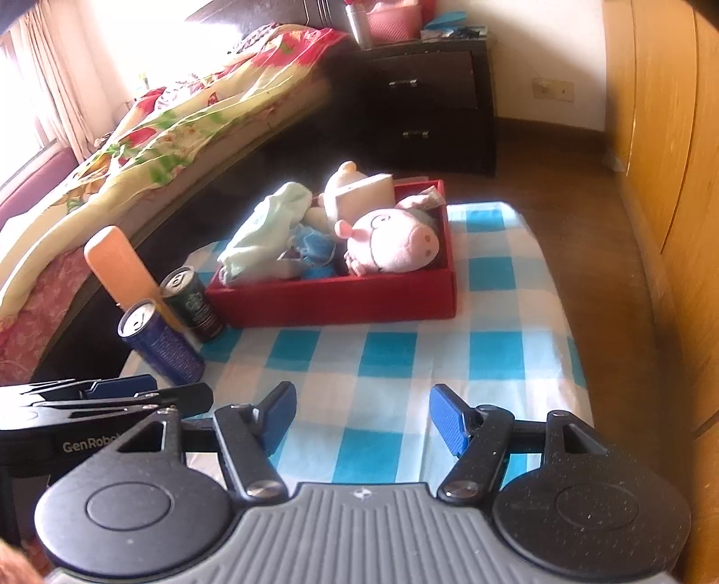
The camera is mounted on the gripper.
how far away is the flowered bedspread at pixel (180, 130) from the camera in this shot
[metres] I'd say 0.631 m.
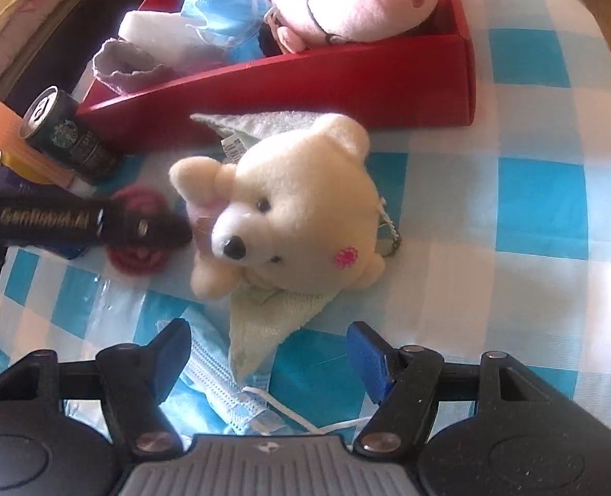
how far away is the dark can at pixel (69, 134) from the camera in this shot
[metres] I'd say 0.258 m.
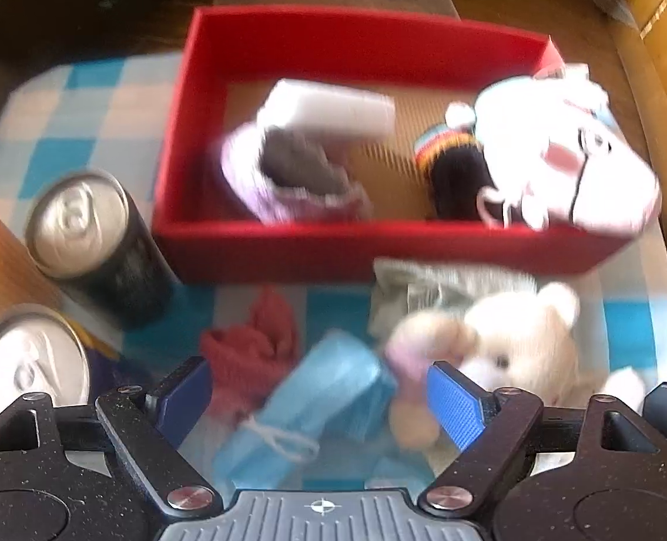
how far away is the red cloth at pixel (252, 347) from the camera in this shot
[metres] I'd say 0.203 m.
